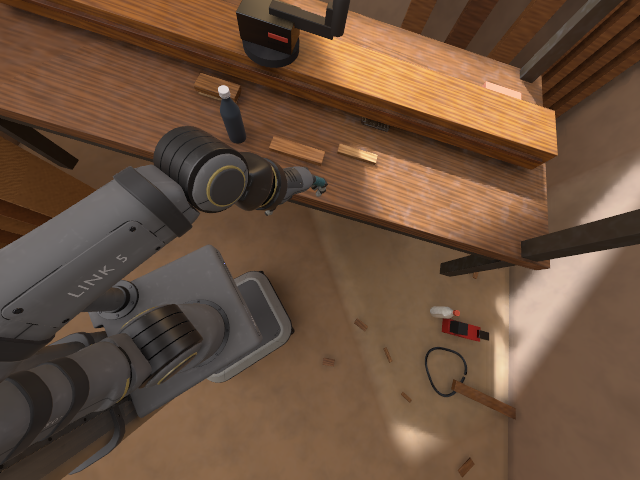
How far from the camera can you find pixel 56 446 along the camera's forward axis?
34.2cm

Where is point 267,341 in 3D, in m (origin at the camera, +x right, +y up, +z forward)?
(-0.260, -0.503, 1.146)

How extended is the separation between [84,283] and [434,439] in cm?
183.1

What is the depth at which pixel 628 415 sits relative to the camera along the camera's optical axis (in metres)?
0.97

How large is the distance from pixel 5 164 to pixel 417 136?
1650 mm

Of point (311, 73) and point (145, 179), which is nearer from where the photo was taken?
point (145, 179)

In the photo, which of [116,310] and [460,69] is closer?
[116,310]

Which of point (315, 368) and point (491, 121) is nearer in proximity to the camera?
point (491, 121)

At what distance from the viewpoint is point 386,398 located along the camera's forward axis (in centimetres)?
136.8

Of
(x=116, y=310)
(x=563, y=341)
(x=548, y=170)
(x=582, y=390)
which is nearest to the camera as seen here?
(x=116, y=310)

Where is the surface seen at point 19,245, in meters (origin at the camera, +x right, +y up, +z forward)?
(-0.191, -0.004, 0.147)

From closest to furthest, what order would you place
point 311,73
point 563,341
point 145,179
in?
point 145,179 → point 311,73 → point 563,341

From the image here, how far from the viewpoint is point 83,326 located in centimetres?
127.2

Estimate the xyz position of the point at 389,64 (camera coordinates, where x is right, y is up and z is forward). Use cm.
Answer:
(24.0, 60.7, 80.1)

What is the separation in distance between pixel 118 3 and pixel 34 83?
0.37m

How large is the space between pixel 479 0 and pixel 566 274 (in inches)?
62.73

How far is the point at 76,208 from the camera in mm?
162

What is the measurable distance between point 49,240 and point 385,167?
2.696ft

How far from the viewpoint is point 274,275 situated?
1476 millimetres

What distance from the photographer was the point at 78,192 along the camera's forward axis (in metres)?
1.23

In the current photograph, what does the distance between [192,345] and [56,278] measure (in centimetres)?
28.2

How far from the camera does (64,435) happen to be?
1.176 ft

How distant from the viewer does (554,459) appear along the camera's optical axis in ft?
3.80
